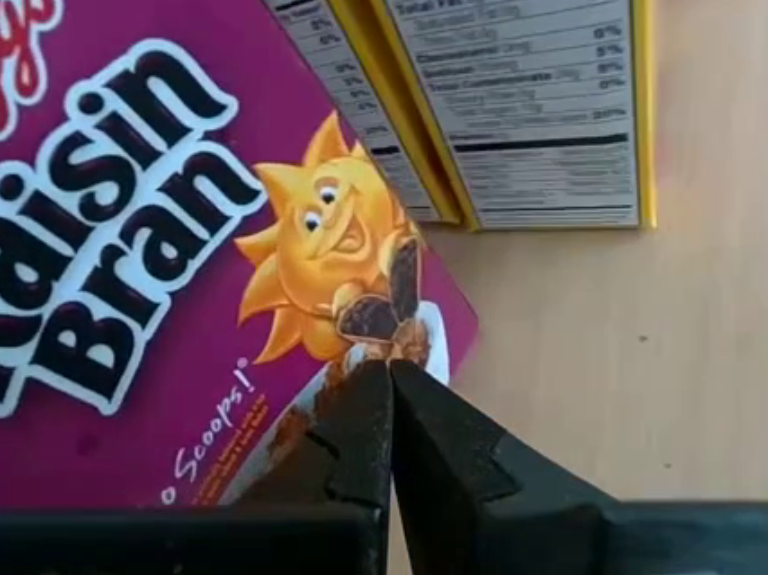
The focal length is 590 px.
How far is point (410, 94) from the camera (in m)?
0.12
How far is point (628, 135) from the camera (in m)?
0.11
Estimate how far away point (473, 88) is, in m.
0.11
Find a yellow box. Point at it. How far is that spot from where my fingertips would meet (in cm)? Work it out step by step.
Where the fingertips would meet: at (397, 381), depth ≈ 10.9 cm
Yellow box: at (517, 33), depth ≈ 9.5 cm
Ahead = object depth − fingertip depth = 9.5 − 10.9 = -1.4 cm
Right of the fingertips ≈ 1.8 cm
Down from the fingertips ≈ -5.9 cm
Straight-line distance = √(ahead² + right² + down²) = √((-1.4)² + 1.8² + (-5.9)²) = 6.3 cm
